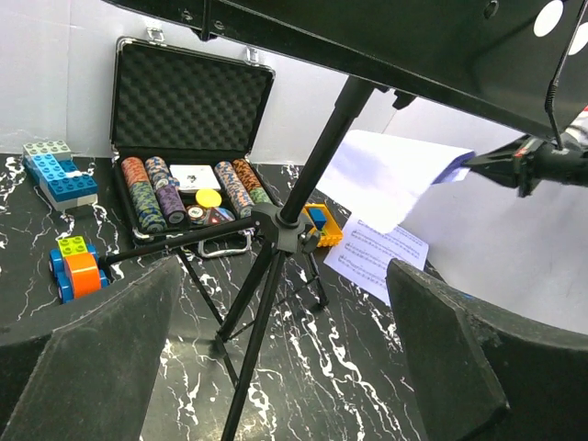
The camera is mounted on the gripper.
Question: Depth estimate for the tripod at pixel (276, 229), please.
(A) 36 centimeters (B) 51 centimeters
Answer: A

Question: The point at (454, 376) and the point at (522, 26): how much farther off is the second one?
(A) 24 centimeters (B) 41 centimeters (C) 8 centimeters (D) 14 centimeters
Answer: D

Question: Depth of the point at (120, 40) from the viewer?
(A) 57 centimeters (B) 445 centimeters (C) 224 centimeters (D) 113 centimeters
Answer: A

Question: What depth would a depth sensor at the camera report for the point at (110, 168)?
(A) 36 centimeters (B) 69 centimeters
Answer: B

